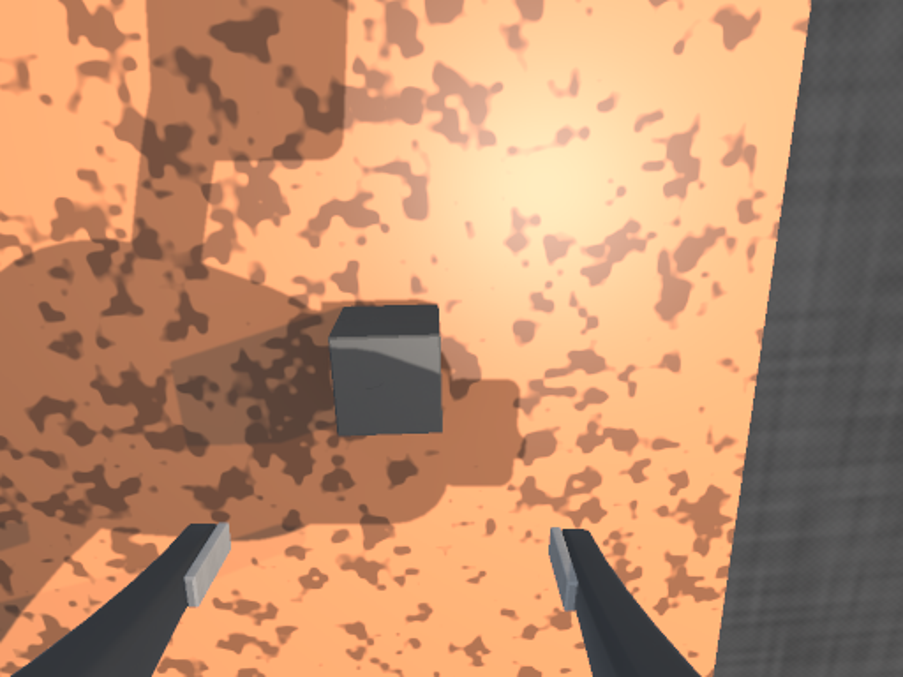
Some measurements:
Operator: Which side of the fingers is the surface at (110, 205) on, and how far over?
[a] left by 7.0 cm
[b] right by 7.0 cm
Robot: a
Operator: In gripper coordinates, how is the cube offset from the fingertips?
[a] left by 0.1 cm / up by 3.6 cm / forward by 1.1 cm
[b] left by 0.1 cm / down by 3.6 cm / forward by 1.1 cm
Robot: a
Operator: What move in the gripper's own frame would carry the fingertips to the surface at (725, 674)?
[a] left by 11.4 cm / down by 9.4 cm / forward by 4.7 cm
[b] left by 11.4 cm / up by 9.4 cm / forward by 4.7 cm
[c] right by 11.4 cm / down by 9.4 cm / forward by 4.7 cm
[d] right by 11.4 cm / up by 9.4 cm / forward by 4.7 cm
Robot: c
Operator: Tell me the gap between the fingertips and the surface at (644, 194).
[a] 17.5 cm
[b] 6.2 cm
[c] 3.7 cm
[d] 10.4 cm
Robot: d
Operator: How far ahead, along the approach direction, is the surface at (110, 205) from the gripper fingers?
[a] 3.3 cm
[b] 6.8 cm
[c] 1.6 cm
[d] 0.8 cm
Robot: a
